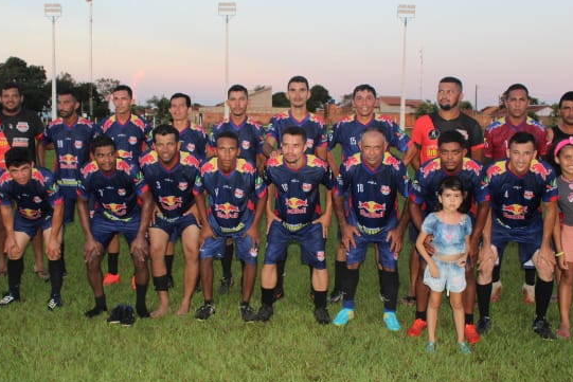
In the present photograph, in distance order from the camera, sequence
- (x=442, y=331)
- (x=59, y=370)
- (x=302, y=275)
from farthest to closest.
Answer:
(x=302, y=275), (x=442, y=331), (x=59, y=370)

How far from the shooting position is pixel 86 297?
6196 millimetres

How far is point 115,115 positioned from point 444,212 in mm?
4547

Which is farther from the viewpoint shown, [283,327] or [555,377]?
[283,327]

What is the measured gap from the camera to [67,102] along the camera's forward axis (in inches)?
277

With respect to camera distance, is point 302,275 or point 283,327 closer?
point 283,327

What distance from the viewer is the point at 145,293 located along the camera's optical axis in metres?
5.72

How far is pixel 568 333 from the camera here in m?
5.36

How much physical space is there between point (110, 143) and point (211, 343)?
91.8 inches

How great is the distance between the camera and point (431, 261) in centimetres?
506

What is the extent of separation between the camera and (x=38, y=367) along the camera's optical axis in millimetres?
4368

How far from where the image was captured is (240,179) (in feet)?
18.9

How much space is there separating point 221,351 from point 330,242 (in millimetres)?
5194

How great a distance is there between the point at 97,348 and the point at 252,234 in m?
1.89

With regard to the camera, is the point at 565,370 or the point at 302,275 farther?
the point at 302,275

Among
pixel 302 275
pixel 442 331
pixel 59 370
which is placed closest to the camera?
pixel 59 370

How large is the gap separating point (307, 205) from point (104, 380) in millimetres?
2600

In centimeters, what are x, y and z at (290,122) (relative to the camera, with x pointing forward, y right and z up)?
(717, 5, 88)

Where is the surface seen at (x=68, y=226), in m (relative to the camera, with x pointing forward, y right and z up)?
(10.47, -4.16, -0.69)

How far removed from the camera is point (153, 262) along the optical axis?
5.88 meters

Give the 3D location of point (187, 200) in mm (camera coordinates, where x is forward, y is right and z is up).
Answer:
(6054, -1075, -104)

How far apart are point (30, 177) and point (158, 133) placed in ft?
4.98

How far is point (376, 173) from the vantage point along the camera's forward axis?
18.7ft
